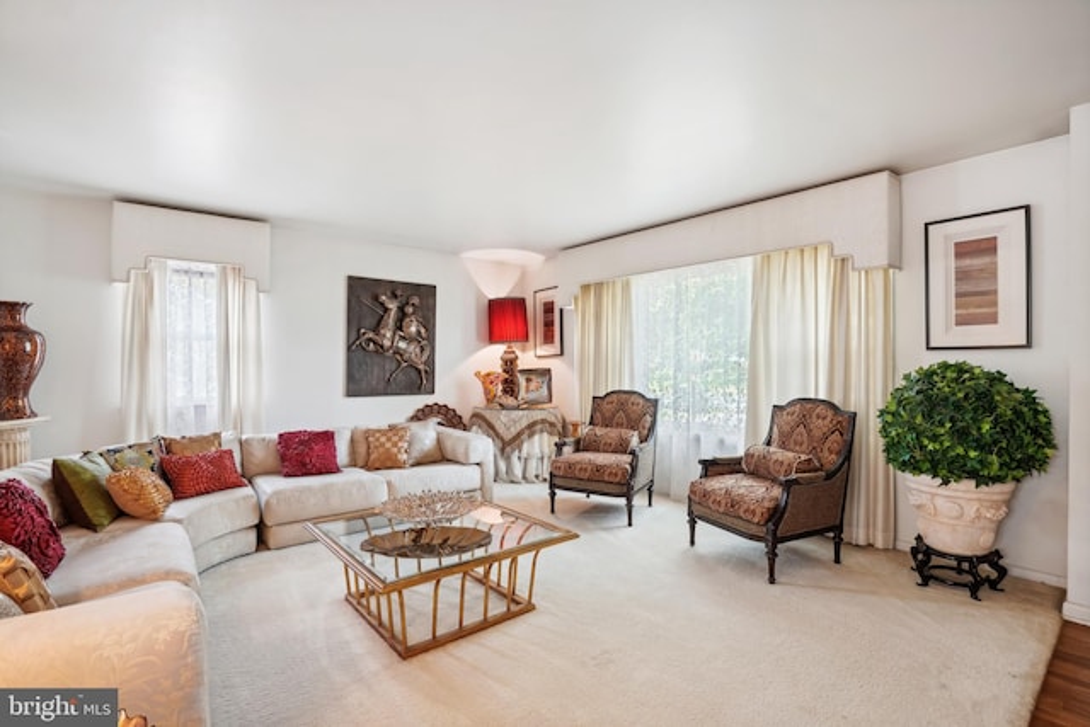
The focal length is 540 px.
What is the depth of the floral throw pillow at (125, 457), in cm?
325.0
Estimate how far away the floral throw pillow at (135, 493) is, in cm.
291.8
